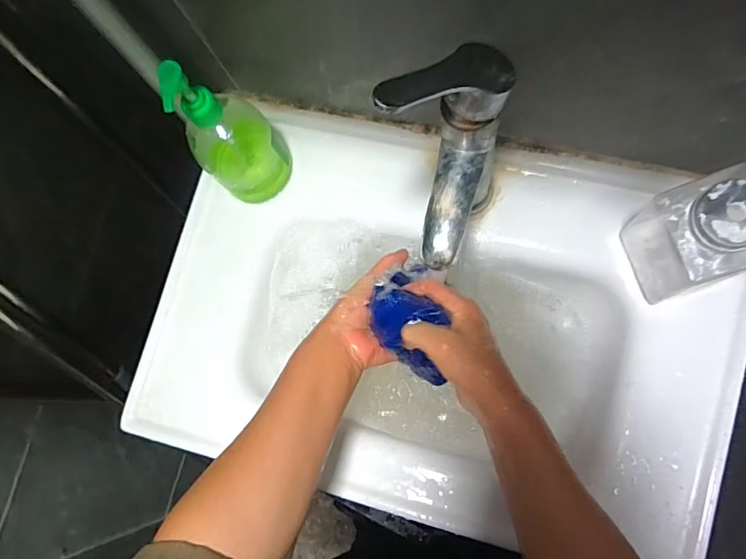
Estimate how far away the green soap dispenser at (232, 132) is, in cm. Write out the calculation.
Opposite edges: (158, 66), (282, 190)
Actual size ≈ 17.2 cm
Size in pixels = √((282 - 158)² + (190 - 66)²) = 175 px
Focal length ≈ 470 px
Distance = focal length × actual size / size in pixels = 470 × 17.2 / 175 = 46.2 cm
